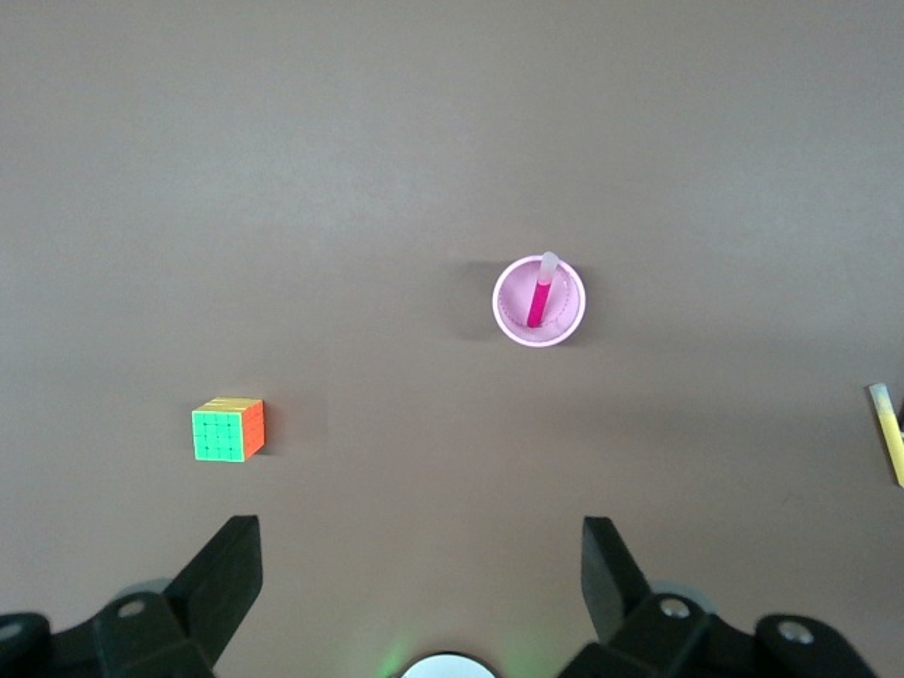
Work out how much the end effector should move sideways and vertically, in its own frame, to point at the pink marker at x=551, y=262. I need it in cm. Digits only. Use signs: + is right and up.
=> (+10.4, +11.1)
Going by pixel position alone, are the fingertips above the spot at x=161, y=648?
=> yes
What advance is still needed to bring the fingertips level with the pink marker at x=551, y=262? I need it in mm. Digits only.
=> 391
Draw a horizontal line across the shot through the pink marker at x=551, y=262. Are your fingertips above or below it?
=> below
